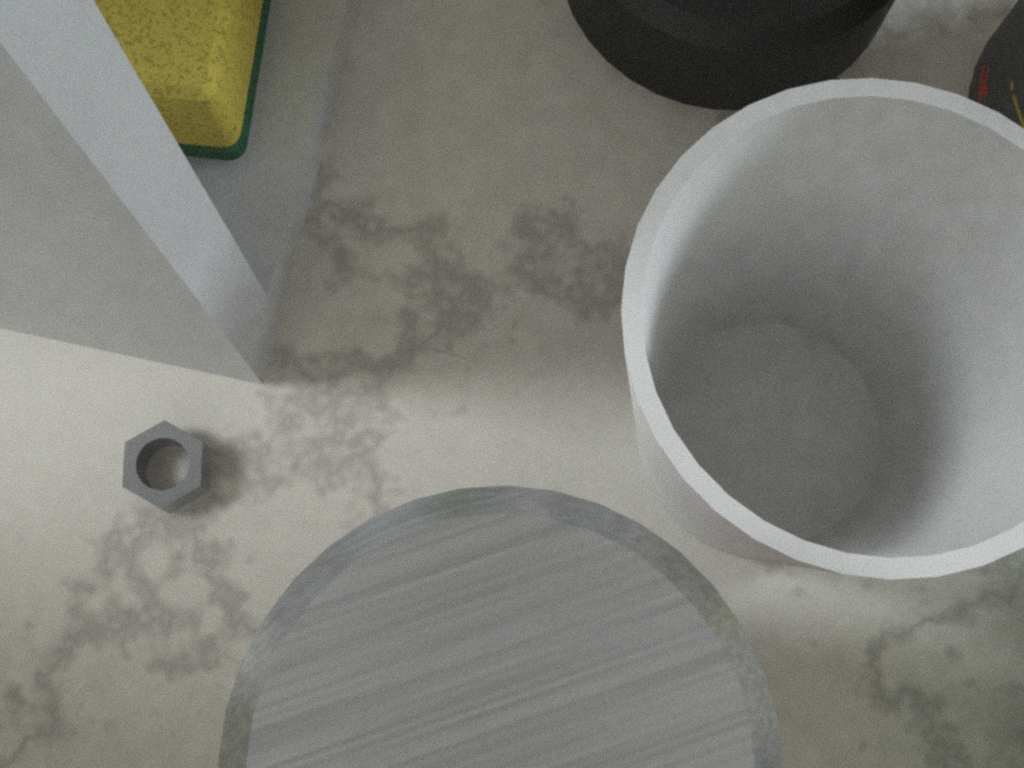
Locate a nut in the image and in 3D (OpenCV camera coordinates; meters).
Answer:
(144, 452), at (-0.077, 0.014, 0.278)

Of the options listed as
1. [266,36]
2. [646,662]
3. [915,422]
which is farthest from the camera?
[266,36]

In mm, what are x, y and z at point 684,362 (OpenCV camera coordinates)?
(37, -5, 284)

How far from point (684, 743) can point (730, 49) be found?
16.3 cm

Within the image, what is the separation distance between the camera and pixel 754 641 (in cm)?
27.5

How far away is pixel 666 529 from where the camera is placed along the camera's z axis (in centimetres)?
28.0

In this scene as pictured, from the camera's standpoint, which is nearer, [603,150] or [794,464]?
[794,464]

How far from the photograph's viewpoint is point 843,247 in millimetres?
250

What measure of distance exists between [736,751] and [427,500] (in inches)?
1.83

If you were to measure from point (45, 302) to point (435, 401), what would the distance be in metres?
0.082

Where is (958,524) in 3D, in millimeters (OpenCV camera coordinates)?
(71, 22, 211)

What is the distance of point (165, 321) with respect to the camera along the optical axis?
0.247m

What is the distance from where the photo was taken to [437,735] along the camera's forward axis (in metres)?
0.152

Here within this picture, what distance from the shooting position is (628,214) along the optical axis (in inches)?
11.67

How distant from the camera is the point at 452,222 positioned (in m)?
0.296

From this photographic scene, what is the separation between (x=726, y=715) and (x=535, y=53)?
19.1 centimetres

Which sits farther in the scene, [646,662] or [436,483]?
[436,483]

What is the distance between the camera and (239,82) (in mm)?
270
